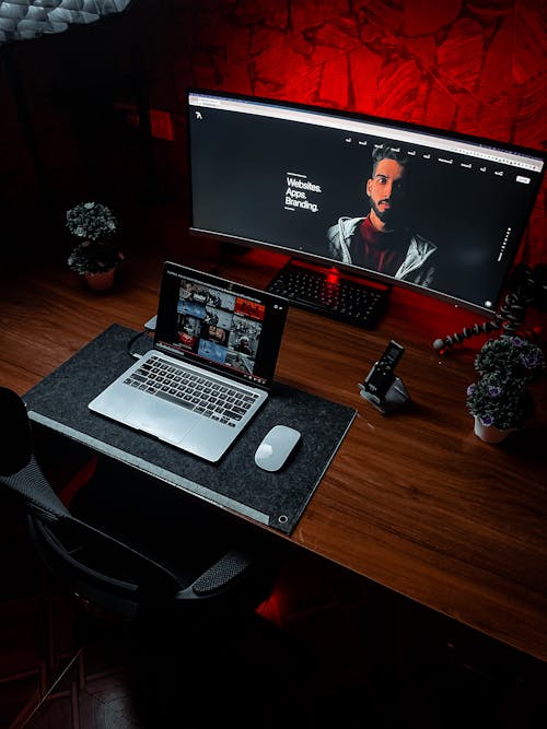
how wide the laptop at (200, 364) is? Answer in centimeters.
27.7 cm
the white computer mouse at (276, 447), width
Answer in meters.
0.063 m
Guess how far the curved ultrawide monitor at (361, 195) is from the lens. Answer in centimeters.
181.0 cm
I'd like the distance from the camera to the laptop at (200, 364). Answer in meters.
1.777 m
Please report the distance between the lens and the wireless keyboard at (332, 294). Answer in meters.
1.950 m
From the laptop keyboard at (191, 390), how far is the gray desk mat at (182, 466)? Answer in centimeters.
19.9 cm
